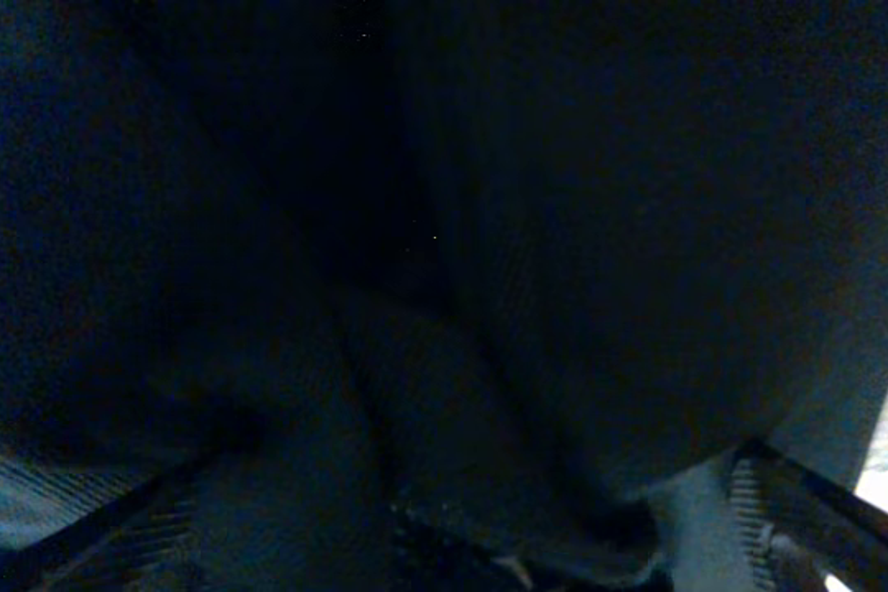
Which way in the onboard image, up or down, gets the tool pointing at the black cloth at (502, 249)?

up

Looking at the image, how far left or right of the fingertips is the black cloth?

right 0.3 centimetres

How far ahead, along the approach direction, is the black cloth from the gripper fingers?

about 0.7 centimetres

